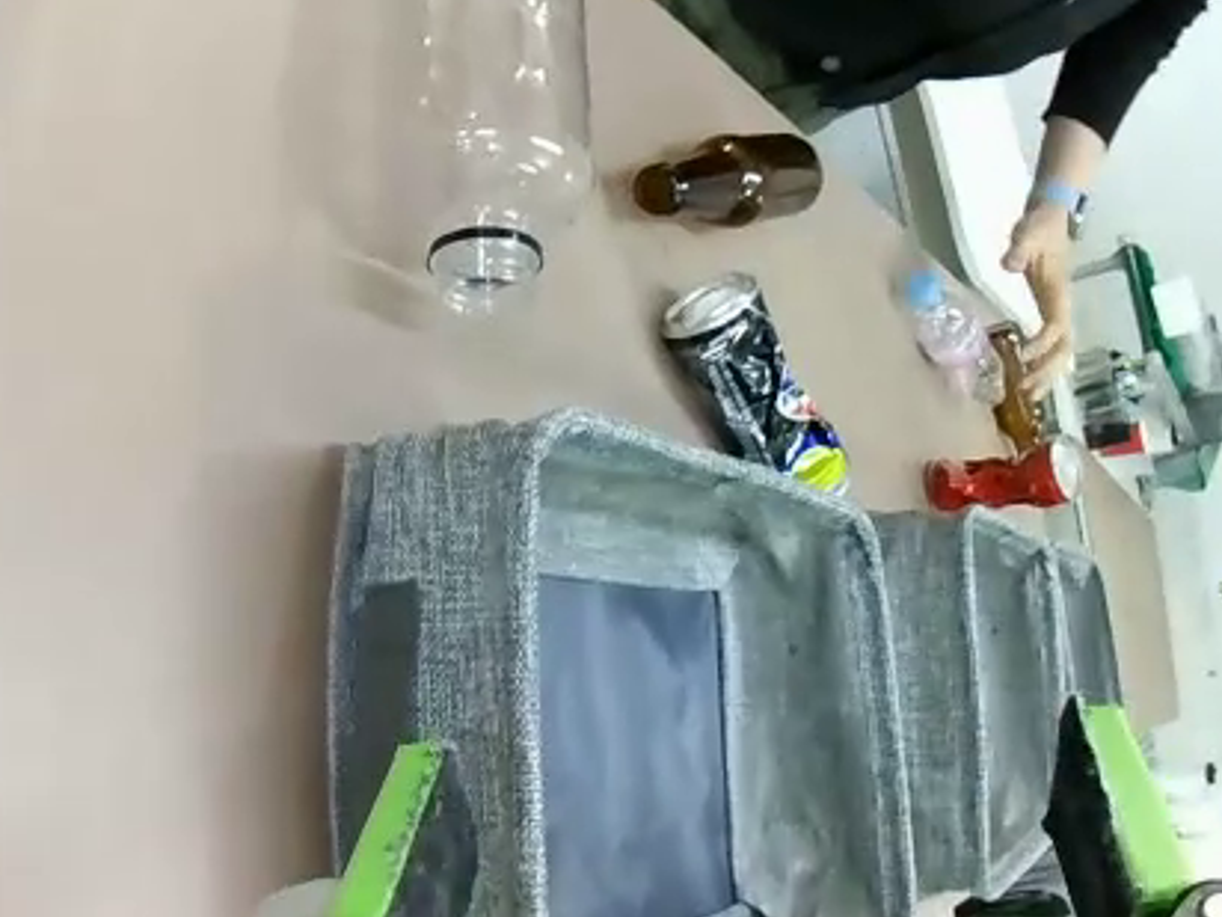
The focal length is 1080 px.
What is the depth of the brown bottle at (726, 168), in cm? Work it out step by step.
Real size ≈ 4.9 cm
Edges: (726, 137), (726, 224)
Apparent size = 224 - 137 = 87 px
Distance from the camera = focal length × real size / apparent size = 1080 × 4.9 / 87 = 60.8 cm
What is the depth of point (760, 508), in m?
0.469
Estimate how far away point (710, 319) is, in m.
0.527
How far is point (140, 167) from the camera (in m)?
0.318
